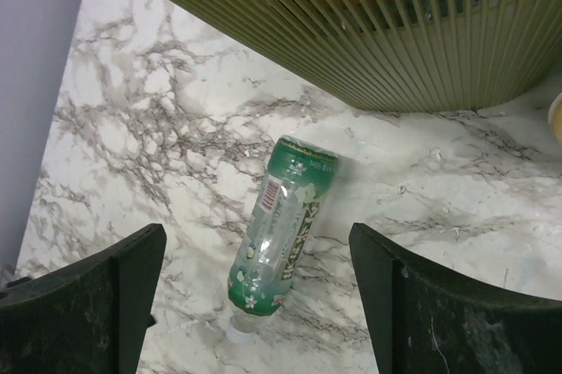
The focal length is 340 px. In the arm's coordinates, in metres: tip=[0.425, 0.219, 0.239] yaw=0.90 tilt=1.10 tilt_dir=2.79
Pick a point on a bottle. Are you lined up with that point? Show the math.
Bottle: at (301, 164)
Spot straight below the gripper: (377, 230)
Offset right in the picture ≈ -0.048 m
Offset up in the picture ≈ 0.060 m
Picture right, in the arm's axes = (cos(yaw), sin(yaw)) = (cos(0.90), sin(0.90)) = (0.622, 0.783)
Picture up, in the arm's axes = (-sin(yaw), cos(yaw)) = (-0.783, 0.622)
Move = offset right · picture right + offset up · picture up = -0.048 · (0.622, 0.783) + 0.060 · (-0.783, 0.622) = (-0.077, 0.000) m
Goal = tip + move = (0.425, 0.219) + (-0.077, 0.000) = (0.348, 0.219) m
Length of the move = √((-0.077)² + 0.000²) = 0.077 m
Lined up (within 0.02 m)? 0.077 ≥ 0.02, so no
